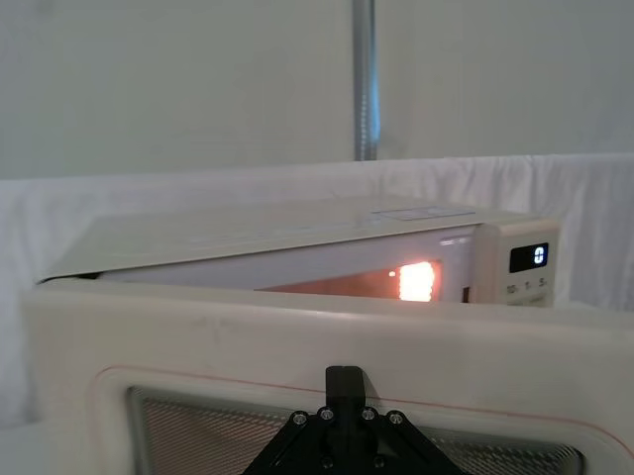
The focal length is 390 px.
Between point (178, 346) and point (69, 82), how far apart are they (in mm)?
708

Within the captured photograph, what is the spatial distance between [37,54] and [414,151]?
795 mm

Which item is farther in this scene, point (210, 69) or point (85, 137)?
point (210, 69)

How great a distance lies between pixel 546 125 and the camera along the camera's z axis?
1.108 meters

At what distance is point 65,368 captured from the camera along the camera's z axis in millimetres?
210

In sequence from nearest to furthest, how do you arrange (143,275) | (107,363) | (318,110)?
(107,363)
(143,275)
(318,110)

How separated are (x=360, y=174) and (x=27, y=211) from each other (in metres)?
0.489

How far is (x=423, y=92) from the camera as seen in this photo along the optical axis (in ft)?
3.159

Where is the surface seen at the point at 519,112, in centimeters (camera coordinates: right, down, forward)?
(54.8, -34.6, 106.8)

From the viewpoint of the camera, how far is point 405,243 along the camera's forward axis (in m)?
0.320

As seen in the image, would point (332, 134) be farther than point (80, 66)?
Yes

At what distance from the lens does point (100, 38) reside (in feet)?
2.286

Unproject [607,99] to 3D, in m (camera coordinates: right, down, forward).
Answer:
(0.864, -0.418, 1.166)

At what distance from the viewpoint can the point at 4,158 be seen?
66.8 centimetres

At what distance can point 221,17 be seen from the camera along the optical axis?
30.28 inches

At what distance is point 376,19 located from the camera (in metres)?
0.891

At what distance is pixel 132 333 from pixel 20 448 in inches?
16.74
